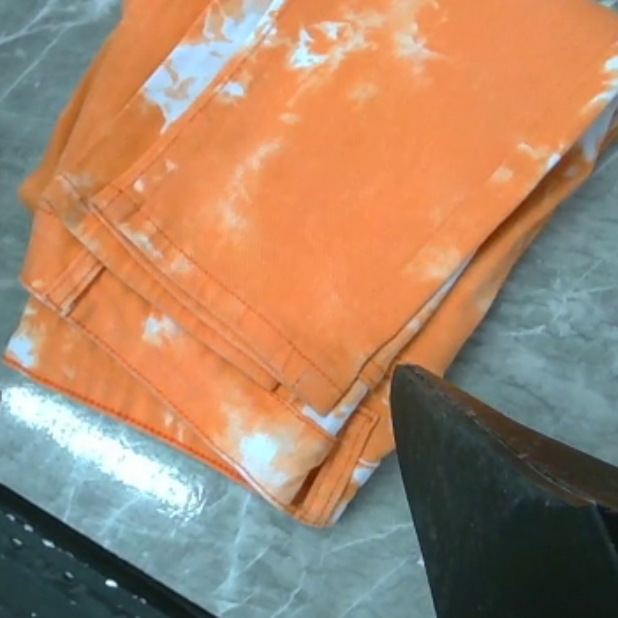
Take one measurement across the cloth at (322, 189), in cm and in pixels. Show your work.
Actual size ≈ 22.3 cm
Edge pixels: (90, 66), (501, 285)
Size in pixels = √((501 - 90)² + (285 - 66)²) = 466 px
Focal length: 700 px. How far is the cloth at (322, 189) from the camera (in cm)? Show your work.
Distance = focal length × actual size / size in pixels = 700 × 22.3 / 466 = 33.5 cm
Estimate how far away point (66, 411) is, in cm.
36.4
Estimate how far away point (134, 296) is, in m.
0.33
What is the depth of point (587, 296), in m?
0.32
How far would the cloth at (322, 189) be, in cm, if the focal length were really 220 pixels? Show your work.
Distance = focal length × actual size / size in pixels = 220 × 22.3 / 466 = 10.5 cm
